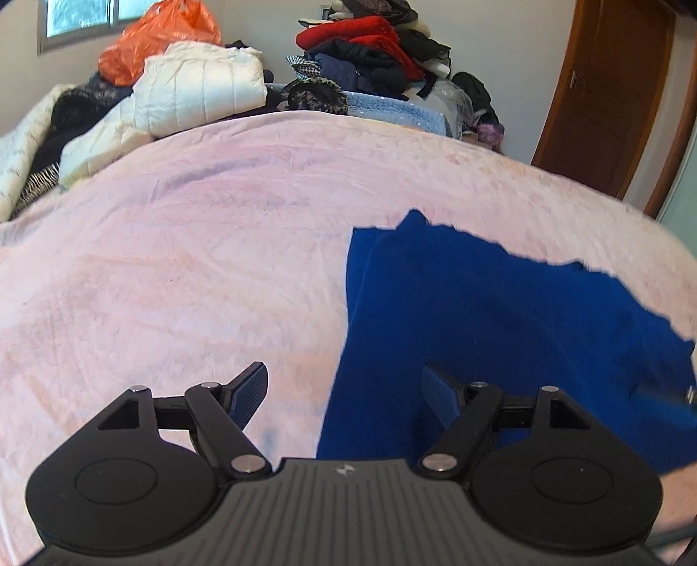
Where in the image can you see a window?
(78, 17)

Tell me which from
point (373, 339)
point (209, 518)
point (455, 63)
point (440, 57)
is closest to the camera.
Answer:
point (209, 518)

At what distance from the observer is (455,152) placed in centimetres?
58.2

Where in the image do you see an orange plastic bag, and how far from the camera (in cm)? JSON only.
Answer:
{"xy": [160, 39], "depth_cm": 55.9}

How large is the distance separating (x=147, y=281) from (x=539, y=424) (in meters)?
0.279

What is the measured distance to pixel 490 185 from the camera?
0.485 metres

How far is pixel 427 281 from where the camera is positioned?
25.2 centimetres

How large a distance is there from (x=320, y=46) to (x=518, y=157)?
5.333 ft

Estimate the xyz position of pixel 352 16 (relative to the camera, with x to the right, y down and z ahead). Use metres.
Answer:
(0.043, -1.571, 1.394)

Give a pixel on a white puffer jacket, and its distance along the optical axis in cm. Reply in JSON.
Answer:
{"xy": [201, 96], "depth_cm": 51.3}

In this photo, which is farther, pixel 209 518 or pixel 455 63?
pixel 455 63

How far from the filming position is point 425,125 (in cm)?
81.1

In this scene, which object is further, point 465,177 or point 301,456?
point 465,177

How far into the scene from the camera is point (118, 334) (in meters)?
0.196

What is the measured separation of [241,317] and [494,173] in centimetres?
52.2

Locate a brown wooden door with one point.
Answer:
(610,91)

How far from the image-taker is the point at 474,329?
0.222 metres

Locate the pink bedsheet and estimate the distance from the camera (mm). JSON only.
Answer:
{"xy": [196, 270], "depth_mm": 257}

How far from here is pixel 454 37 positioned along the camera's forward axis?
164.6 cm

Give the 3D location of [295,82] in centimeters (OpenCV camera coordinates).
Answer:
(-12.0, -50.2, 67.6)

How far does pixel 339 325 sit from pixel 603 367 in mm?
251

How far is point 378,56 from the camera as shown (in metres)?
1.338

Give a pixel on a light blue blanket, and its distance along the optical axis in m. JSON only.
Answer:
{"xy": [401, 111], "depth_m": 0.830}
